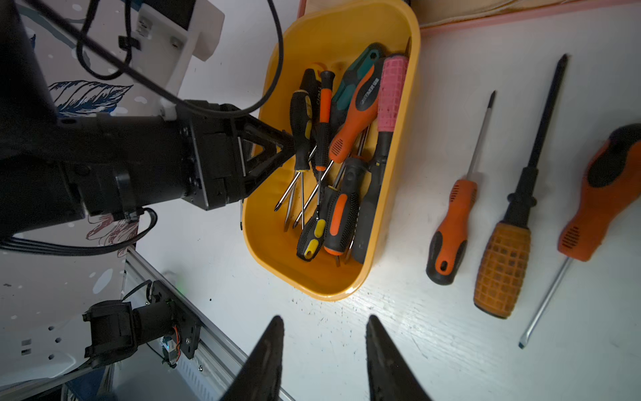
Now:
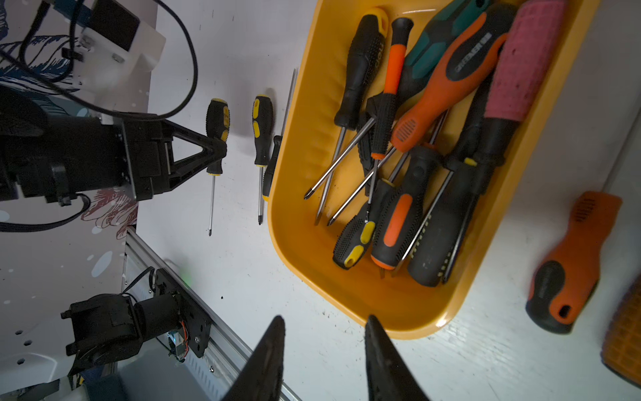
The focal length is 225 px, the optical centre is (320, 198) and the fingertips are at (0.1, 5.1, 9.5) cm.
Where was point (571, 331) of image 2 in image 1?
[452, 282]
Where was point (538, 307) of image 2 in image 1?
[430, 267]
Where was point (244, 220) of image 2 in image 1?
[230, 229]
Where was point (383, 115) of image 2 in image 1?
[321, 138]
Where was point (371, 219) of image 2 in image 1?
[321, 217]
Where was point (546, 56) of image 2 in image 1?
[399, 91]
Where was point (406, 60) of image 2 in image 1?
[332, 99]
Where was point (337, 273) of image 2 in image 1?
[302, 266]
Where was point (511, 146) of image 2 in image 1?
[391, 148]
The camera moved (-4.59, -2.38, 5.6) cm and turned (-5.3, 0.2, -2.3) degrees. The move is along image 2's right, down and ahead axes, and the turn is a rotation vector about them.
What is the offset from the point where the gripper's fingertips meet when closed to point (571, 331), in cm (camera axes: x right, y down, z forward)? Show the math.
Same point in image 1: (452, 282)
Lens distortion: small
Corrected for the turn = (452, 282) rotated by (5.3, -0.2, 2.3) degrees = (444, 264)
Disparity in x = 444 - 571 = -127 px
Pixels from centre = 444 - 320 = 124 px
Depth = (focal length × move right - pixels from centre × move ahead) / disparity = (225 × (-4.59) - 124 × 5.6) / (-127) = (-1032.75 - 694.4) / (-127) = -1727.15 / (-127) = 13.6 cm
Right of the camera ≈ 15.2 cm
Down from the camera ≈ 7.6 cm
From the fingertips = (right, down, depth) - fingertips = (15.2, 7.6, 13.6) - (0.1, 5.1, 9.5) = (15.1, 2.5, 4.1) cm
If I closed now, would that point be between the fingertips? no
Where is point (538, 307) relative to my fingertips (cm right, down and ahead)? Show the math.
Same point in image 1: (430, 267)
Lens distortion: small
Corrected for the turn = (430, 267) rotated by (5.3, -0.2, 2.3) degrees = (424, 249)
Disparity in x = 424 - 538 = -114 px
Pixels from centre = 424 - 320 = 104 px
Depth = (focal length × move right - pixels from centre × move ahead) / disparity = (225 × (-4.59) - 104 × 5.6) / (-114) = (-1032.75 - 582.4) / (-114) = -1615.15 / (-114) = 14.2 cm
Right of the camera ≈ 13.8 cm
Down from the camera ≈ 6.4 cm
From the fingertips = (right, down, depth) - fingertips = (13.8, 6.4, 14.2) - (0.1, 5.1, 9.5) = (13.7, 1.3, 4.7) cm
If I closed now, would that point be between the fingertips? no
